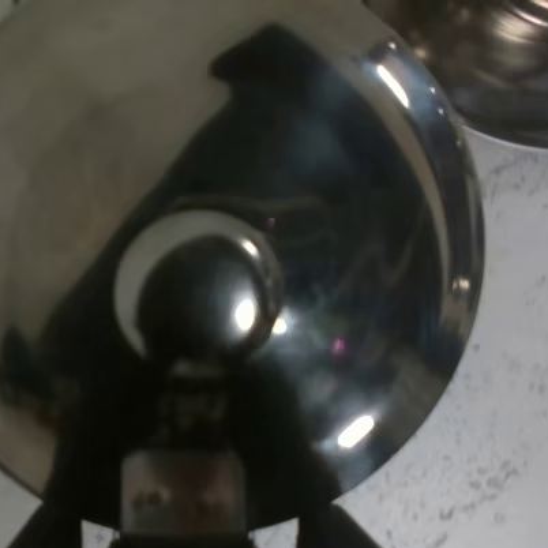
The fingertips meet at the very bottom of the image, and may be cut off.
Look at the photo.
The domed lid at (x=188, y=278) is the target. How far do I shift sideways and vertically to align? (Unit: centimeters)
left 0.1 / up 4.4
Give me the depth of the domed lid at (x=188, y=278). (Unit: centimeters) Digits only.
9.6
